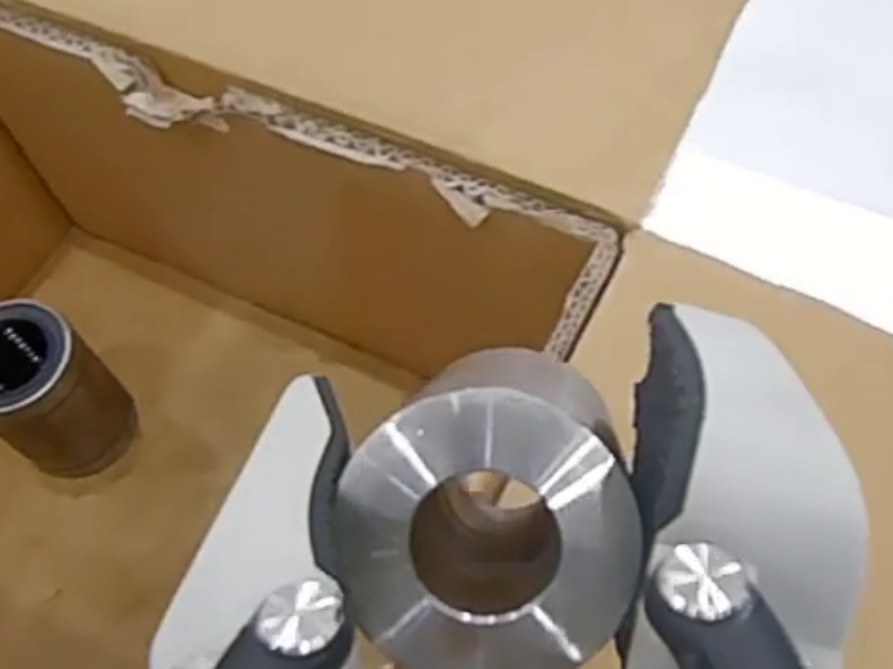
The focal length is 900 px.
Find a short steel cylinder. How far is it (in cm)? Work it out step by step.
Position in the image: (17, 363)
Endpoints: (3, 438), (81, 340)
Span in the image = sqrt((81 - 3)^2 + (438 - 340)^2) = 125 px
True span ≈ 4.9 cm
Distance = focal length * true span / span in the image = 900 * 4.9 / 125 = 35.3 cm
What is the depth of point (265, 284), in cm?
41.3
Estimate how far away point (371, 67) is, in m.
0.290
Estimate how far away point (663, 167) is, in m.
0.269
